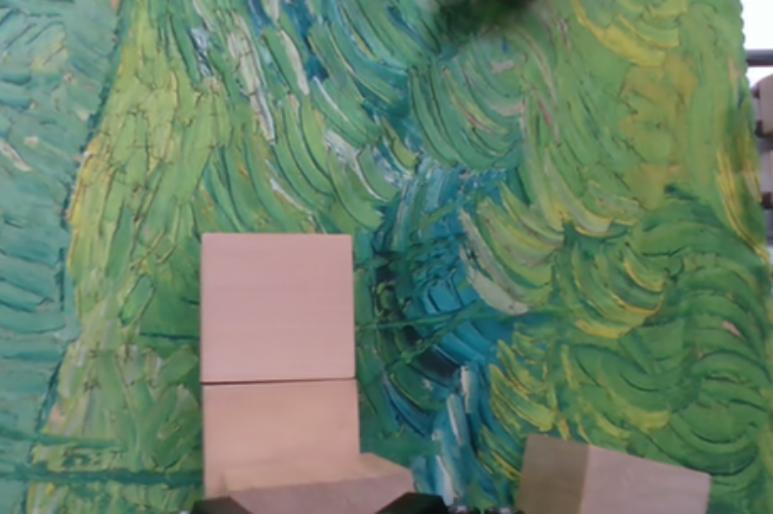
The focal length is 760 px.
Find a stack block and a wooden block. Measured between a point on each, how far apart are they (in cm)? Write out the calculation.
Stack block: pixel (286, 462), depth ~ 29.9 cm
Wooden block: pixel (276, 422), depth ~ 30.0 cm
Difference across the image ~ 1.6 cm
Depth difference = 30.0 - 29.9 = 0.1 cm
Distance = sqrt(difference across the image**2 + depth difference**2) = sqrt(1.6**2 + 0.1**2) = 1.6 cm
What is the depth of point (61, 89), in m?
0.347
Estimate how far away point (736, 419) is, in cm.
39.5
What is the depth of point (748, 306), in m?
0.402
